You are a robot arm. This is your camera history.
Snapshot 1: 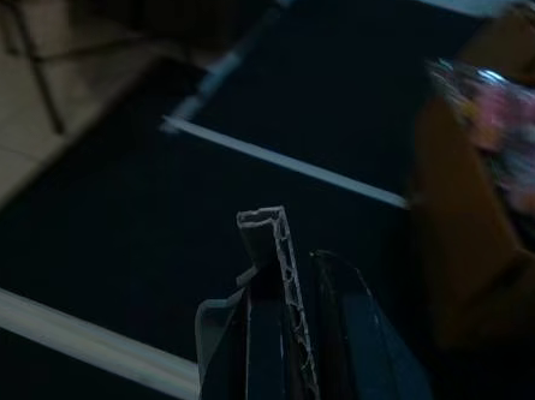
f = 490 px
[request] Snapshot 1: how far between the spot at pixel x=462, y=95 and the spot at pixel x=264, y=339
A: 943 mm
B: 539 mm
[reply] A
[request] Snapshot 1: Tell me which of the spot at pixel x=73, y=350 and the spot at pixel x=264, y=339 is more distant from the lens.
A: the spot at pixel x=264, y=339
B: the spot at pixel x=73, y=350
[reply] B
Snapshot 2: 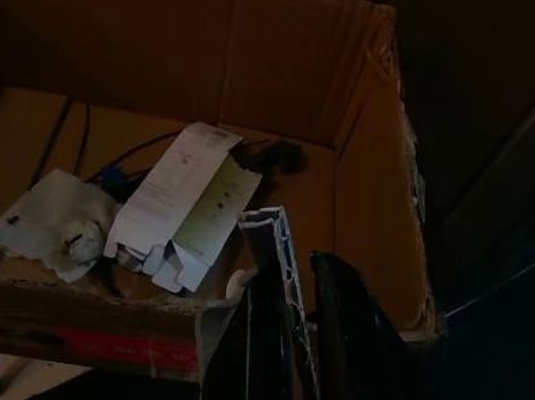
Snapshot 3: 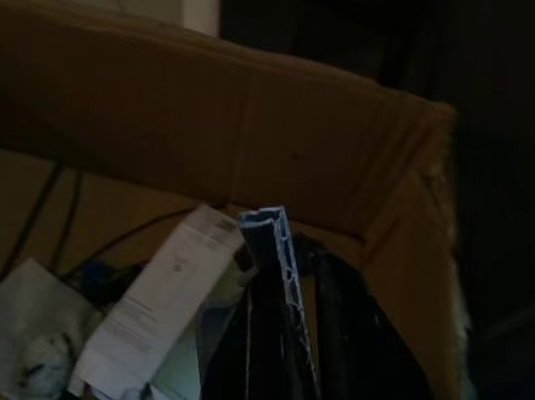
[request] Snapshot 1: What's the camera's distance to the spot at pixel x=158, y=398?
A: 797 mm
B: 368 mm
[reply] A
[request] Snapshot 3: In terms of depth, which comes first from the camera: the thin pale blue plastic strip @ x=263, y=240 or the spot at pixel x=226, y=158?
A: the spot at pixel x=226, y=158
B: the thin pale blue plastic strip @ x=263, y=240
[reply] B
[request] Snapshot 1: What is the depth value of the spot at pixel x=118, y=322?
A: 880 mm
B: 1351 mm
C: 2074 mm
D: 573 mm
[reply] A
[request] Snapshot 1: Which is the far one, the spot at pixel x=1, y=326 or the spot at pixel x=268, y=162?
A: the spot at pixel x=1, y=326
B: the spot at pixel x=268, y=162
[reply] B
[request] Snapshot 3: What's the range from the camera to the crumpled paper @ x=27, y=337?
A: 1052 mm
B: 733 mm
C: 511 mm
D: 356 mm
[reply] D
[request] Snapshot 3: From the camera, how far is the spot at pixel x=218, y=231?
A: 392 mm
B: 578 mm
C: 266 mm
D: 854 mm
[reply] A
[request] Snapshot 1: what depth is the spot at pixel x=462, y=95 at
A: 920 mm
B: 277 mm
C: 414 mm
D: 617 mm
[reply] A
